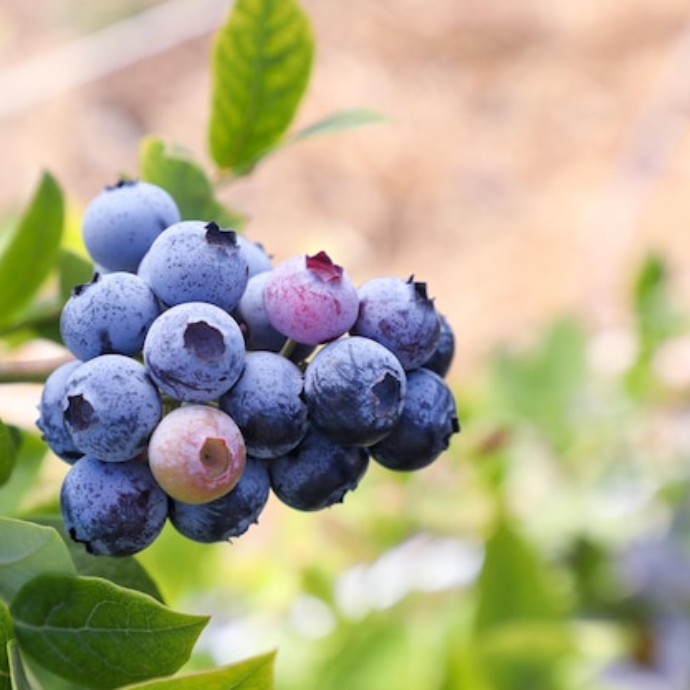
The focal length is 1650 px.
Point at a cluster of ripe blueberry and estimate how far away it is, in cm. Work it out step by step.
Location: (229, 379)
Edge pixels: (47, 379), (447, 369)
Apparent span = √((447 - 47)² + (379 - 369)²) = 400 px
Real span ≈ 5.8 cm
Distance = focal length · real span / apparent span = 1650 · 5.8 / 400 = 23.9 cm
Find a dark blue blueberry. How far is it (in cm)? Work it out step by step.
Location: (196, 265)
Edge pixels: (143, 258), (245, 272)
Apparent span = √((245 - 143)² + (272 - 258)²) = 103 px
Real span ≈ 1.5 cm
Distance = focal length · real span / apparent span = 1650 · 1.5 / 103 = 24.0 cm
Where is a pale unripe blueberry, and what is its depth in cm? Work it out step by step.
Location: (197, 454)
Edge pixels: (196, 404), (197, 502)
Apparent span = √((197 - 196)² + (502 - 404)²) = 98 px
Real span ≈ 1.4 cm
Distance = focal length · real span / apparent span = 1650 · 1.4 / 98 = 23.6 cm
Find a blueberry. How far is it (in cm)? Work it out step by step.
Location: (113, 507)
Edge pixels: (62, 485), (162, 527)
Apparent span = √((162 - 62)² + (527 - 485)²) = 108 px
Real span ≈ 1.6 cm
Distance = focal length · real span / apparent span = 1650 · 1.6 / 108 = 24.4 cm
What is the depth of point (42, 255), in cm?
32.4
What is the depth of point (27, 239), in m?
0.324
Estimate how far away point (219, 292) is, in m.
0.241
